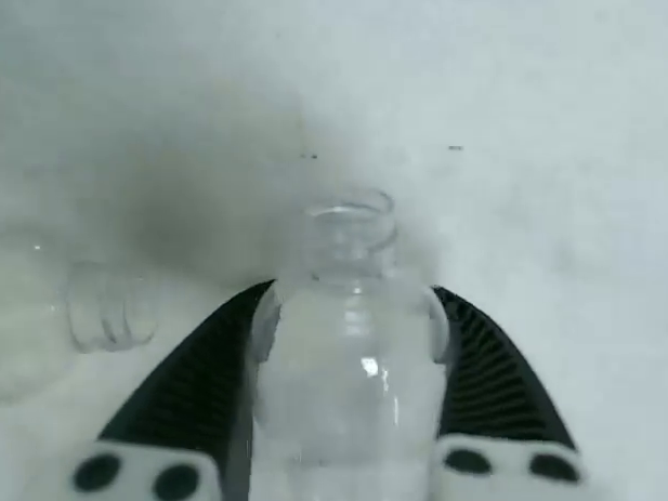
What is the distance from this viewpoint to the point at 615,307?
11.8 centimetres

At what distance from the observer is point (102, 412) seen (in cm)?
14.7

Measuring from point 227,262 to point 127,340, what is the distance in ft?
0.128

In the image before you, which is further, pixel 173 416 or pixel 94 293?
pixel 94 293

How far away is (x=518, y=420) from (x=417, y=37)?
0.074m

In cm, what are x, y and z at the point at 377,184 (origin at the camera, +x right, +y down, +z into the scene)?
(1.0, -1.5, 10.9)

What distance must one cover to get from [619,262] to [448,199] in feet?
0.142

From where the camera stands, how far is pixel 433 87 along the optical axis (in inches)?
3.89

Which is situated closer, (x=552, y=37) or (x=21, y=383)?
(x=552, y=37)

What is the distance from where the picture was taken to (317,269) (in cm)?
11.7

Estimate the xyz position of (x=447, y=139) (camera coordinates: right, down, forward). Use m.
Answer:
(0.024, -0.024, 0.103)

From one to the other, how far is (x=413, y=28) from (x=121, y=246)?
0.083m

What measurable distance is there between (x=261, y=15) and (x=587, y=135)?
0.231 ft

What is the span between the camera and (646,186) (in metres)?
0.104

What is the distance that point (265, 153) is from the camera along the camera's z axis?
108 mm

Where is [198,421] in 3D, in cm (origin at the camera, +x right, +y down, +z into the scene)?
(-2.4, 3.0, 8.7)

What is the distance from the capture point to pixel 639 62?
0.094 metres

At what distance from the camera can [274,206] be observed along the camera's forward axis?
0.371 feet

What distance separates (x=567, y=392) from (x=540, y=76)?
0.271ft

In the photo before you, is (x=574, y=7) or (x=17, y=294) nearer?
(x=574, y=7)

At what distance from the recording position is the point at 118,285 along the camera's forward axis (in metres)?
0.126
